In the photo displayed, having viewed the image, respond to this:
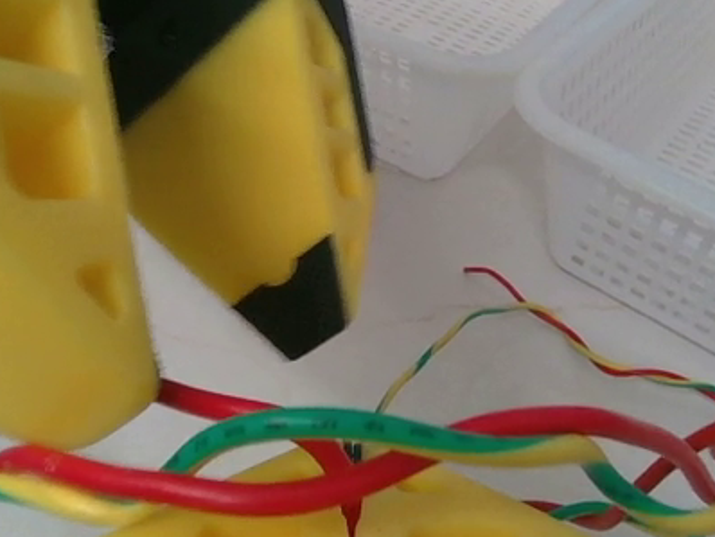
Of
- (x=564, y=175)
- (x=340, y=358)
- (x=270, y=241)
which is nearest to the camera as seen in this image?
(x=270, y=241)

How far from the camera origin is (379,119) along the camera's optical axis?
0.376 m

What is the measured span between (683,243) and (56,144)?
0.880 ft

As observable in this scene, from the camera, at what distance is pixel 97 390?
69 mm

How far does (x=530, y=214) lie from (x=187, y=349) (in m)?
0.201

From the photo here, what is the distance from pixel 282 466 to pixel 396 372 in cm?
23.6

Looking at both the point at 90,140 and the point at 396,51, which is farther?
the point at 396,51

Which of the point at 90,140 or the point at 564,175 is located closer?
the point at 90,140

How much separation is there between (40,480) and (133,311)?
2.0 cm

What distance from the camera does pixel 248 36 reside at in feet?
0.403

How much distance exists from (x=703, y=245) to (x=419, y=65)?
13.9 centimetres

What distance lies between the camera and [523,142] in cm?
44.0

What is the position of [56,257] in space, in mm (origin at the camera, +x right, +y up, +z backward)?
(-27, 1, -63)

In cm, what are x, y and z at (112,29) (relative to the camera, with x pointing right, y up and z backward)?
(-4.8, 4.7, -13.5)

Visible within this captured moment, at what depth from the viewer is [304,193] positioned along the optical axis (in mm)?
120

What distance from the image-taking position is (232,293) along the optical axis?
12.7cm

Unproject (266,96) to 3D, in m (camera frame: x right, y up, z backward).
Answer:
(-0.016, 0.030, -0.122)

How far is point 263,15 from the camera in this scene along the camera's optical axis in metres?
0.121

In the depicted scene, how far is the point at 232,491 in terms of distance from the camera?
0.231ft

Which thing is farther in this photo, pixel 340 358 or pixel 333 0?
pixel 340 358

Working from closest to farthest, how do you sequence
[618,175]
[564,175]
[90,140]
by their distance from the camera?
[90,140] < [618,175] < [564,175]

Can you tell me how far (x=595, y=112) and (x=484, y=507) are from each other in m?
0.323

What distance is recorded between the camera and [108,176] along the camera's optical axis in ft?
0.234
